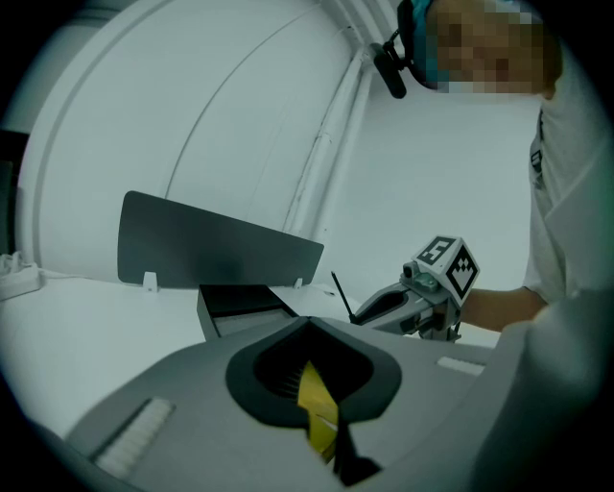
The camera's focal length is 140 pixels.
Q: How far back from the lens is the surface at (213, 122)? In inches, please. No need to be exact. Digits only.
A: 14
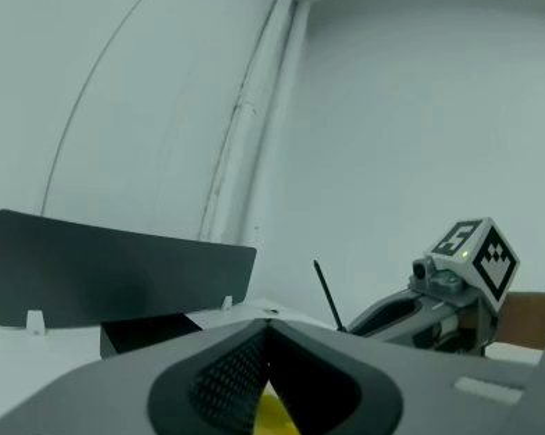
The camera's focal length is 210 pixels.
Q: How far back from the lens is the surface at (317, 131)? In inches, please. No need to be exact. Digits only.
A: 42
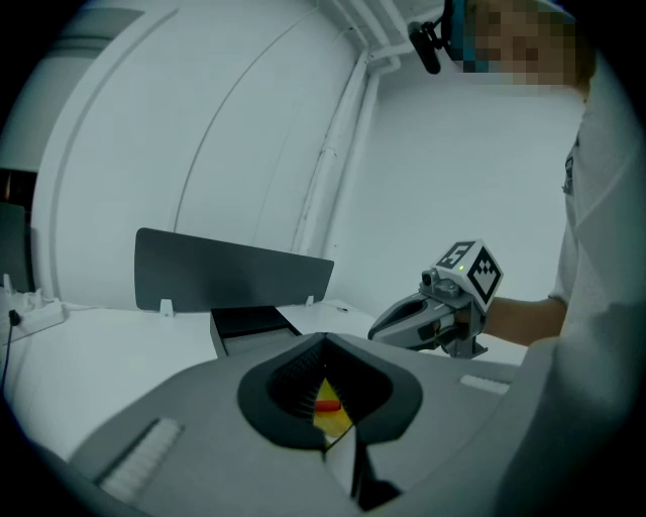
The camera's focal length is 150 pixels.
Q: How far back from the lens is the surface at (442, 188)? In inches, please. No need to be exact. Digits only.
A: 27
